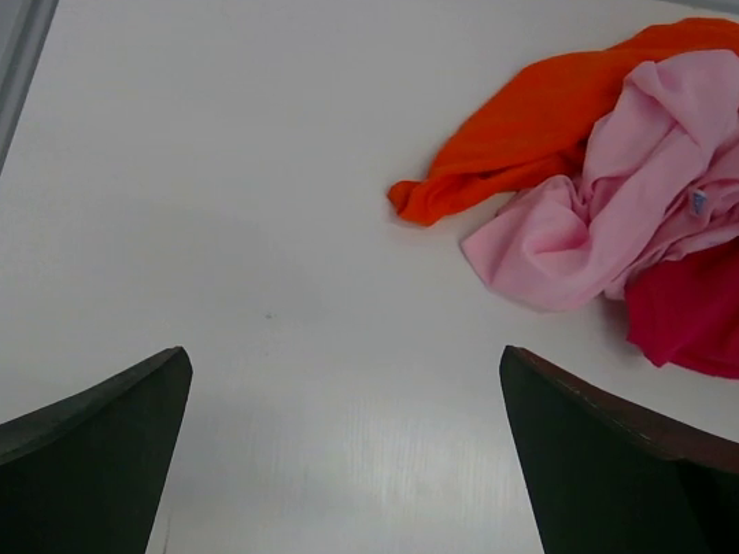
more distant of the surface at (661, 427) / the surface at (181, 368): the surface at (181, 368)
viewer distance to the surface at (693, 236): 46.3 centimeters
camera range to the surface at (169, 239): 47.4 centimeters
